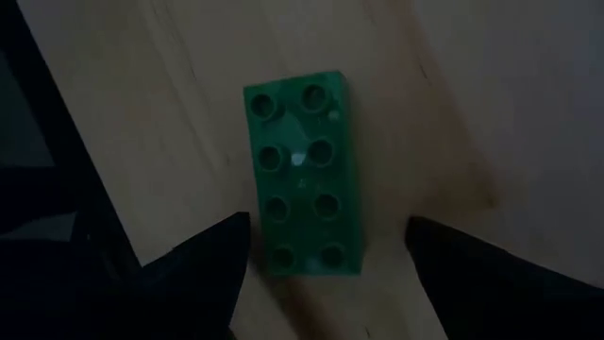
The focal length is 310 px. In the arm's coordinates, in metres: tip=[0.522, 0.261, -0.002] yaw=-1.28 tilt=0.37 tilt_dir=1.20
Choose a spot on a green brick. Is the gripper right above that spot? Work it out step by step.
Green brick: at (304, 179)
Going straight down, the gripper lands at: (334, 223)
Error right in the image ≈ -0.006 m
Error up in the image ≈ 0.018 m
Image right, in the arm's axes = (cos(yaw), sin(yaw)) = (cos(-1.28), sin(-1.28)) = (0.287, -0.958)
Image up, in the arm's axes = (-sin(yaw), cos(yaw)) = (0.958, 0.287)
Move = error right · image right + error up · image up = -0.006 · (0.287, -0.958) + 0.018 · (0.958, 0.287) = (0.016, 0.011) m
Goal = tip + move = (0.522, 0.261) + (0.016, 0.011) = (0.538, 0.272) m
Distance to move = √(0.016² + 0.011²) = 0.019 m
Lined up (within 0.02 m)? 0.019 < 0.02, so yes
